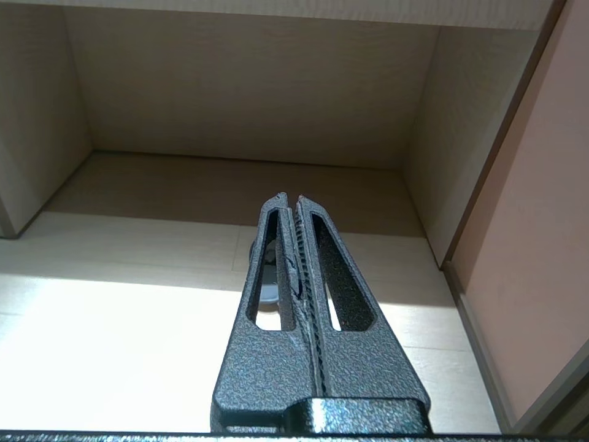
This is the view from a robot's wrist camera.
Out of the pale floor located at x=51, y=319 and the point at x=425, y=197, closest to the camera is the pale floor located at x=51, y=319.
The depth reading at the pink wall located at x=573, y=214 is 64.0 centimeters.
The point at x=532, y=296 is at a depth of 72.2 centimeters.
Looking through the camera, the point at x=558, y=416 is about 64.9 centimeters away.
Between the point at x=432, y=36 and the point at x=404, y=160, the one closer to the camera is the point at x=432, y=36.
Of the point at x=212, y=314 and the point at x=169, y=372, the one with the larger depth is the point at x=212, y=314.
